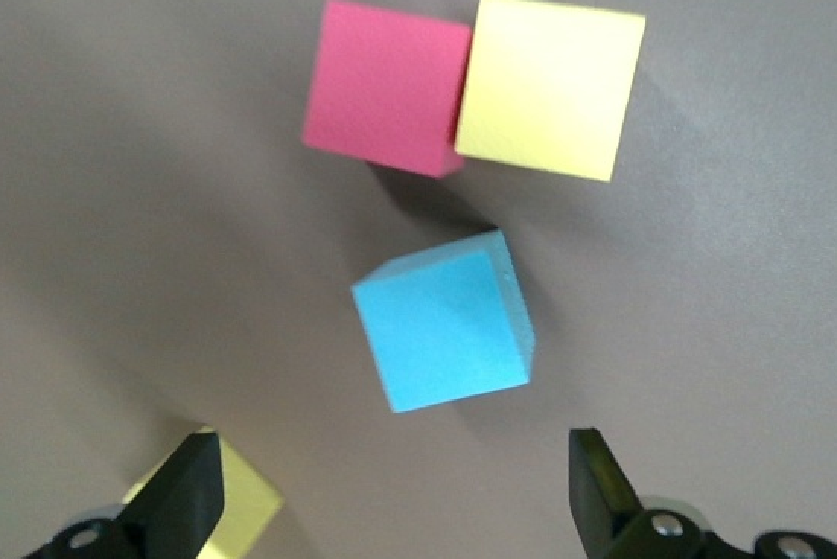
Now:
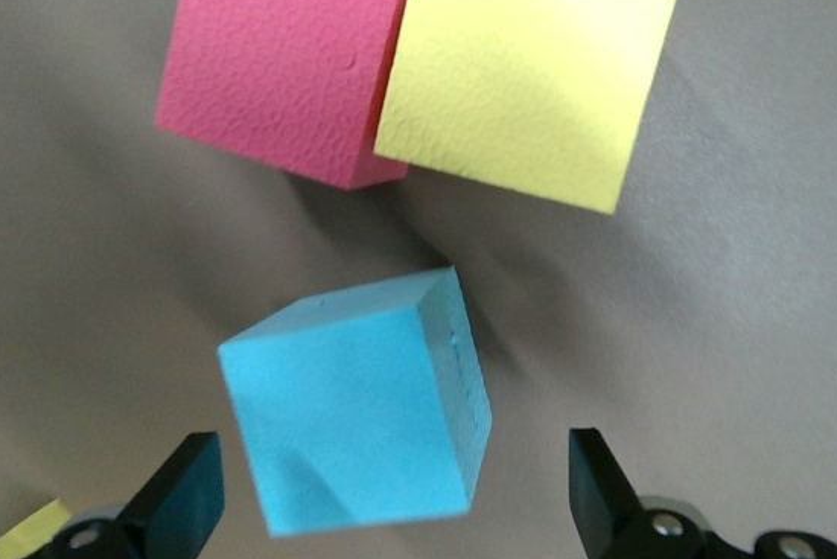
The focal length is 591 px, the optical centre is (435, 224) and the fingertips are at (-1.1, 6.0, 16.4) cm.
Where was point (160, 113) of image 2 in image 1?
[304, 133]
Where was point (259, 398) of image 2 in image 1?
[386, 318]
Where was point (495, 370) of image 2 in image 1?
[533, 301]
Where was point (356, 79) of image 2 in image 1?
[440, 106]
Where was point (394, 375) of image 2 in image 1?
[475, 296]
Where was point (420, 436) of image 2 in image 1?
[494, 337]
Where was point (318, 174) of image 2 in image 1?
[416, 168]
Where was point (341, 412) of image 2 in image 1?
[441, 325]
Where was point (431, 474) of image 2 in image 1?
[502, 361]
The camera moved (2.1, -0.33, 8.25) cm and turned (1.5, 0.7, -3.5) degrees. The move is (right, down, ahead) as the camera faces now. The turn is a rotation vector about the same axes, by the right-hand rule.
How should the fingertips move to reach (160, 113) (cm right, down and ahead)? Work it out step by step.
In image 1: (304, 133)
Lens distortion: small
Corrected for the turn = (304, 133) rotated by (-1.5, -0.7, 3.5) degrees = (302, 141)
Shift in x = 302 - 160 = 142 px
Pixels from centre = 302 - 435 = -133 px
Depth = (focal length × move right - pixels from centre × move ahead) / shift = (591 × 2.1 - (-133) × 8.25) / 142 = (1241.1 - (-1097.25)) / 142 = 2338.35 / 142 = 16.5 cm
Right of the camera = (x - centre x) × depth / focal length = (160 - 435) × 16.5 / 591 = -7.7 cm
Down from the camera = (y - centre y) × depth / focal length = (113 - 224) × 16.5 / 591 = -3.1 cm
Offset = (right, down, depth) - fingertips = (-7.7, -3.1, 16.5) - (-1.1, 6.0, 16.4) = (-6.6, -9.1, 0.1) cm
Between the fingers? no
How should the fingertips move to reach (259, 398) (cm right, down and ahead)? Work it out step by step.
In image 1: (386, 318)
Lens distortion: small
Corrected for the turn = (386, 318) rotated by (-1.5, -0.7, 3.5) degrees = (372, 331)
Shift in x = 372 - 259 = 113 px
Pixels from centre = 372 - 435 = -63 px
Depth = (focal length × move right - pixels from centre × move ahead) / shift = (591 × 2.1 - (-63) × 8.25) / 113 = (1241.1 - (-519.75)) / 113 = 1760.85 / 113 = 15.6 cm
Right of the camera = (x - centre x) × depth / focal length = (259 - 435) × 15.6 / 591 = -4.6 cm
Down from the camera = (y - centre y) × depth / focal length = (398 - 224) × 15.6 / 591 = 4.6 cm
Offset = (right, down, depth) - fingertips = (-4.6, 4.6, 15.6) - (-1.1, 6.0, 16.4) = (-3.5, -1.4, -0.8) cm
Between the fingers? maybe
